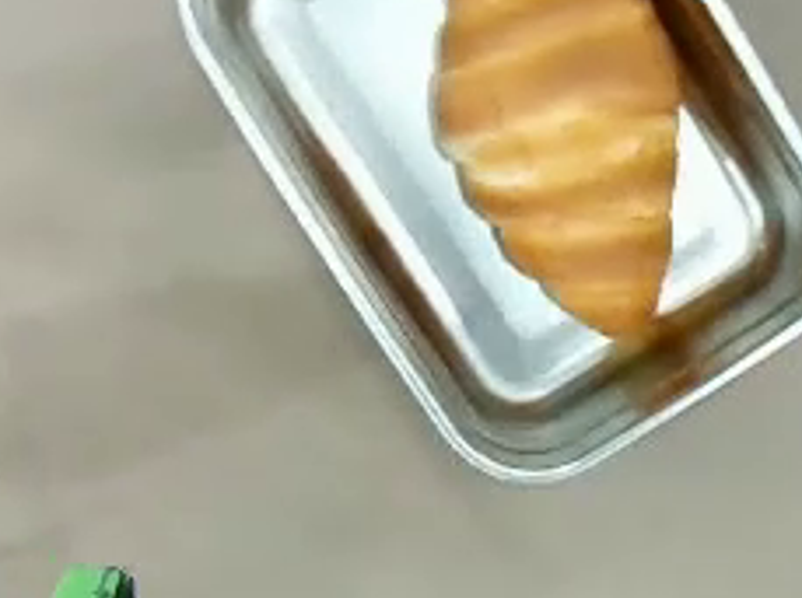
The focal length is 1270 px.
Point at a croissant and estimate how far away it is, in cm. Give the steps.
Location: (562, 78)
Edge pixels: (435, 81), (676, 97)
Size in pixels = sqrt((676 - 435)^2 + (97 - 81)^2) = 242 px
Physical size ≈ 6.9 cm
Distance from the camera = focal length * physical size / size in pixels = 1270 * 6.9 / 242 = 36.2 cm
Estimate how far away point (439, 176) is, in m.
0.394
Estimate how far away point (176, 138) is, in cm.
39.3
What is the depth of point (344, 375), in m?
0.401
